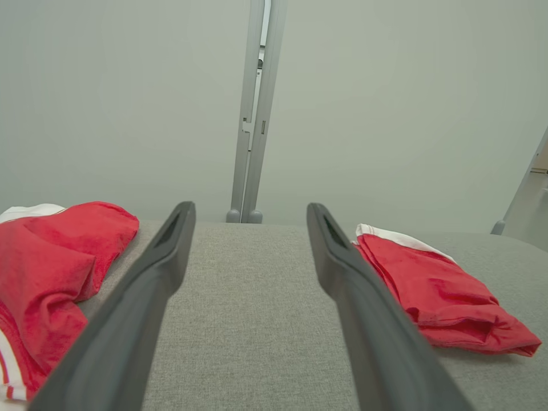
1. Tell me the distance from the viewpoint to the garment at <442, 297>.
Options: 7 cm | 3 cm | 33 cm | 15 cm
33 cm
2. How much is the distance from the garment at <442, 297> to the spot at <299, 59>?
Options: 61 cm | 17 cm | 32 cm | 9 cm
61 cm
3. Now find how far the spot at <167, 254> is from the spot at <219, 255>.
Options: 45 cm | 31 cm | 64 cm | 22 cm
31 cm
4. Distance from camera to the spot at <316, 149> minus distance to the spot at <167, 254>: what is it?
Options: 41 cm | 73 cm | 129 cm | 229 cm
73 cm
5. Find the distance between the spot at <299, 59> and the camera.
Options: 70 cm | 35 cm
70 cm
